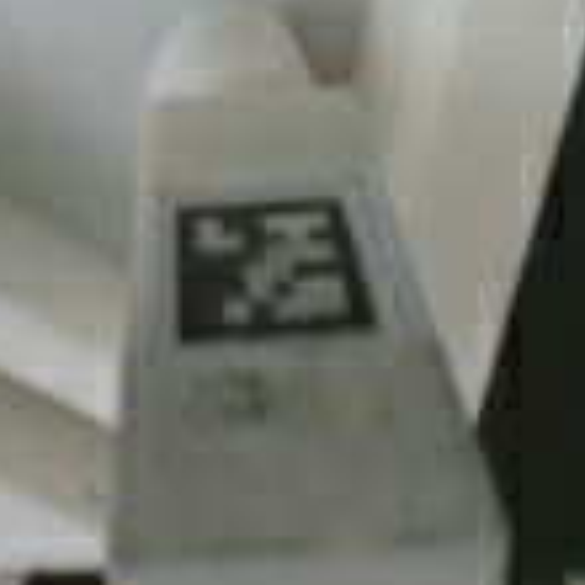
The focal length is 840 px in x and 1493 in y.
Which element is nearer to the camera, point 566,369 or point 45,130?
point 45,130

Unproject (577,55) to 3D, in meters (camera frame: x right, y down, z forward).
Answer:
(0.046, -0.022, 0.139)

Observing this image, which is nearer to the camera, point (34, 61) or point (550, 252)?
point (34, 61)

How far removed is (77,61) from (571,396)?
0.11 m

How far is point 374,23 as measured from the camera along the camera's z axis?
0.497 feet

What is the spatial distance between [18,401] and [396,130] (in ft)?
0.22

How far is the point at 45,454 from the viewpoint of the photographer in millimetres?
137

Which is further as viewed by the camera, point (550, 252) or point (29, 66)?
point (550, 252)

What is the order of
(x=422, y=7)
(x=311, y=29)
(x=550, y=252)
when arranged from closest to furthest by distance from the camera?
(x=422, y=7) < (x=311, y=29) < (x=550, y=252)

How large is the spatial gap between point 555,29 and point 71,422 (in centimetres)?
8.7

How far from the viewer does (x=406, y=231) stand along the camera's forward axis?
0.14 m

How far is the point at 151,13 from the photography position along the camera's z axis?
0.15m

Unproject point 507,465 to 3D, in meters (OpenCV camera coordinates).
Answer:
(0.046, 0.020, 0.185)

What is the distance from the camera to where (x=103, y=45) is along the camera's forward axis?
0.15 metres

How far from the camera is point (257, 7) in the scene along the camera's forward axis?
0.15 metres

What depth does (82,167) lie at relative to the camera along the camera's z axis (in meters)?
0.15

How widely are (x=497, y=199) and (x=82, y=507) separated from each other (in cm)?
7.4

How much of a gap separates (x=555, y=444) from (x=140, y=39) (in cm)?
10.1

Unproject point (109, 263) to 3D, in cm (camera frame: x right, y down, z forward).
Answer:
(-3.4, -0.3, 15.4)

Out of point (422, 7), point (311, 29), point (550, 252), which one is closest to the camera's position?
point (422, 7)

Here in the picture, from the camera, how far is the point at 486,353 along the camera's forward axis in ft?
0.48

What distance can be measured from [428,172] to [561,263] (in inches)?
2.01

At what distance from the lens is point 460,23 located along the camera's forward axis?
135 millimetres
